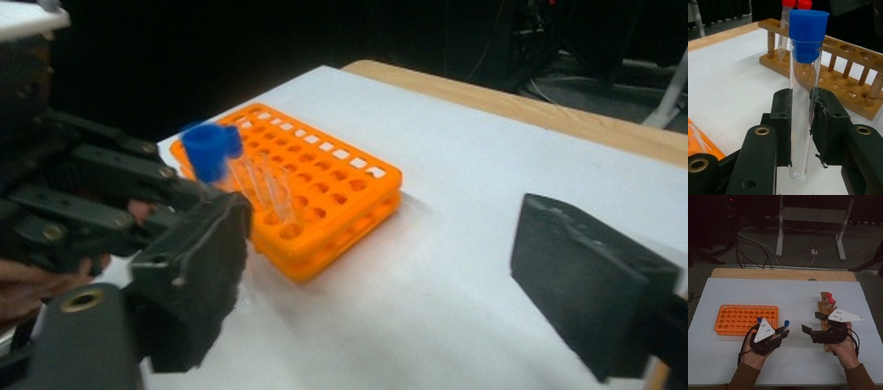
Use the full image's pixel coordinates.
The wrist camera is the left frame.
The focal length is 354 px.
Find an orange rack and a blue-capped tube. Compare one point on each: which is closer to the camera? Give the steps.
Orange rack: at (325, 187), depth ≈ 30.0 cm
Blue-capped tube: at (207, 151), depth ≈ 13.4 cm
Compare the depths: 13.4 < 30.0
Closer: blue-capped tube
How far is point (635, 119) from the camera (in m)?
1.408
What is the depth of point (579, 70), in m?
1.735
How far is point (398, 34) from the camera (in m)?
1.564
